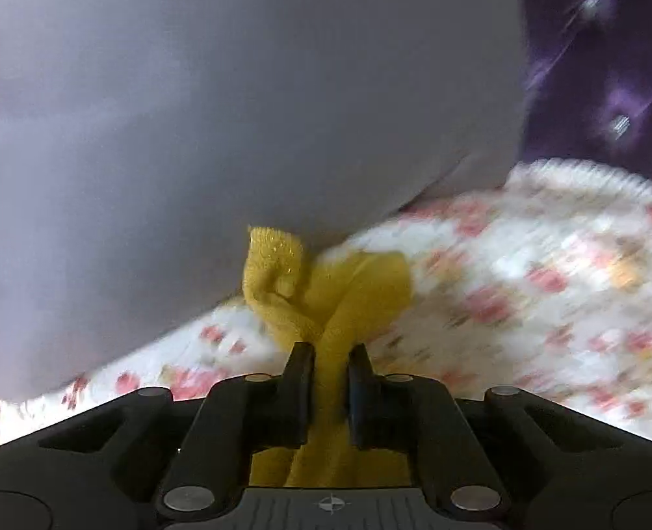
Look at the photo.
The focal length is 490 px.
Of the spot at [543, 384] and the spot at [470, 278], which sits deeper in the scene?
The spot at [470, 278].

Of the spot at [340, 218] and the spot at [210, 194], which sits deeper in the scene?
The spot at [340, 218].

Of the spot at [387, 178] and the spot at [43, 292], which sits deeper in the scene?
The spot at [387, 178].

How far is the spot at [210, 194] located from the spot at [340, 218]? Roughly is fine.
7 cm.

